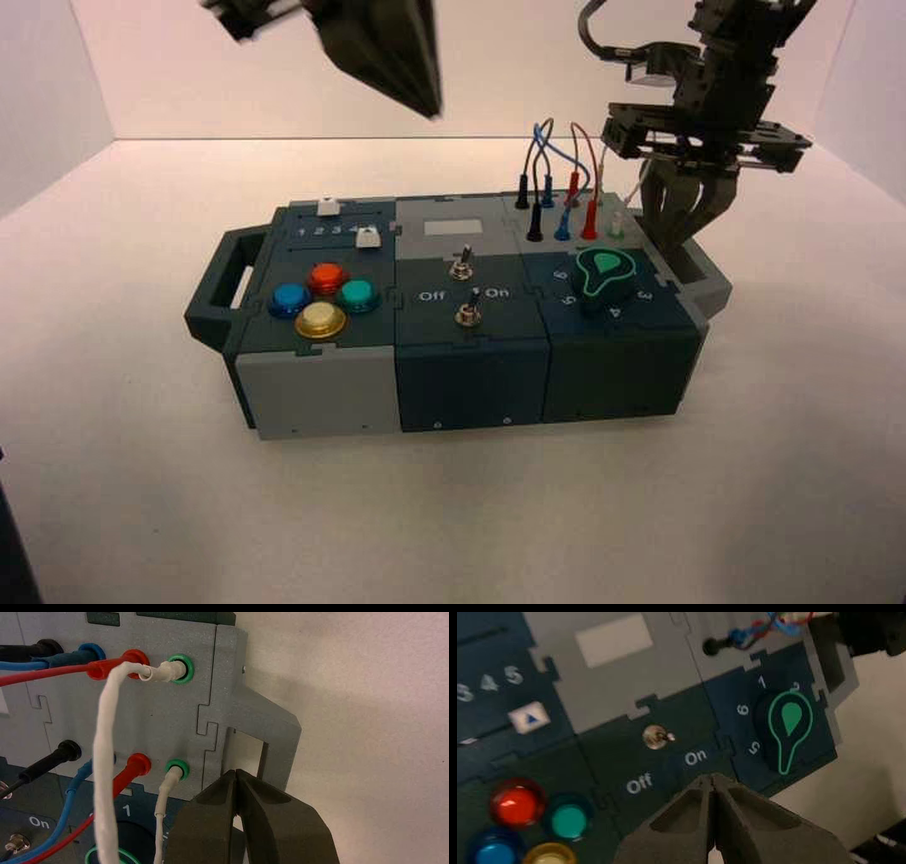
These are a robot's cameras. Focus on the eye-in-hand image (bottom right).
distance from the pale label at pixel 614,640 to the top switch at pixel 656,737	0.073 m
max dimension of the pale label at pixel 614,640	0.048 m
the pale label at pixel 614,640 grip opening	0.026 m
